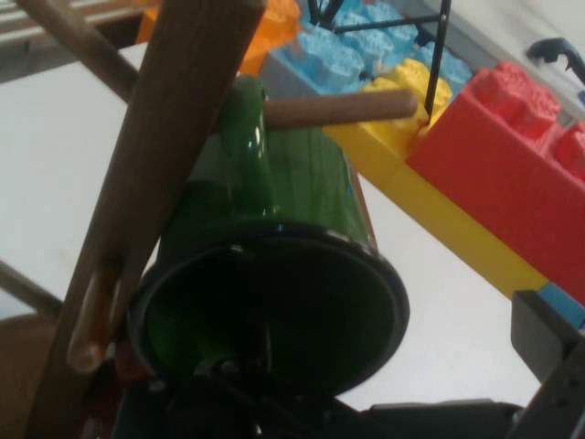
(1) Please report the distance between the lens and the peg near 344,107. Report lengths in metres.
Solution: About 0.157 m from the camera.
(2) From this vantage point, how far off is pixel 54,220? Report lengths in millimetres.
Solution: Around 436 mm.
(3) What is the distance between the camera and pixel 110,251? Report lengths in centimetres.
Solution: Around 19.0 cm.
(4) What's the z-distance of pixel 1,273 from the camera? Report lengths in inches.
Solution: Its depth is about 8.6 in.
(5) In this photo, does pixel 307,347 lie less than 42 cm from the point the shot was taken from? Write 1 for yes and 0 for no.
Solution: 1
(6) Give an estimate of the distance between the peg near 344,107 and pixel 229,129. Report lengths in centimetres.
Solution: roughly 3.3 cm
